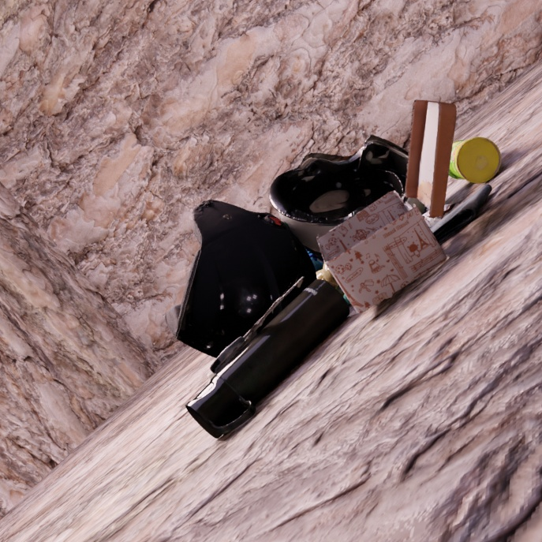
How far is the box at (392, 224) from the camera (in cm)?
90.4
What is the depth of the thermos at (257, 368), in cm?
93.8
